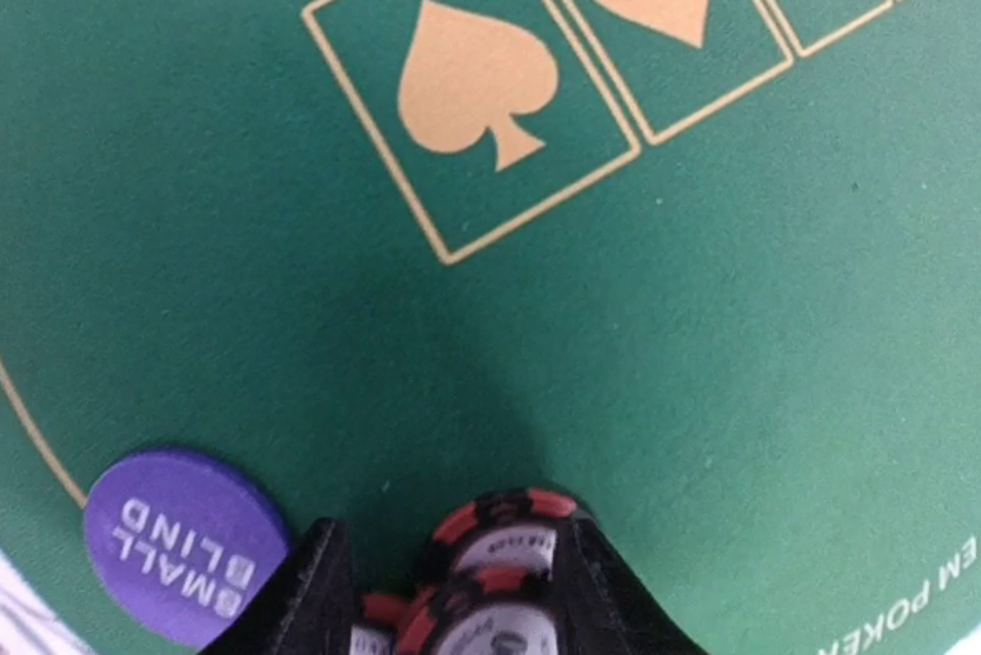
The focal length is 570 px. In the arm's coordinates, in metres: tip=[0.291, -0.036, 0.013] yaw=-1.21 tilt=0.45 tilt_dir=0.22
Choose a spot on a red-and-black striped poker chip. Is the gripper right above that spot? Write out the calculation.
Red-and-black striped poker chip: at (525, 505)
Going straight down, the gripper lands at: (453, 543)
Error right in the image ≈ 0.014 m
Error up in the image ≈ 0.005 m
Image right, in the arm's axes = (cos(yaw), sin(yaw)) = (cos(-1.21), sin(-1.21)) = (0.353, -0.936)
Image up, in the arm's axes = (-sin(yaw), cos(yaw)) = (0.936, 0.353)
Move = error right × image right + error up × image up = 0.014 × (0.353, -0.936) + 0.005 × (0.936, 0.353) = (0.010, -0.011) m
Target = tip + move = (0.291, -0.036) + (0.010, -0.011) = (0.301, -0.047) m
Distance to move = √(0.010² + (-0.011)²) = 0.015 m
Lined up (within 0.02 m)? 0.015 < 0.02, so yes
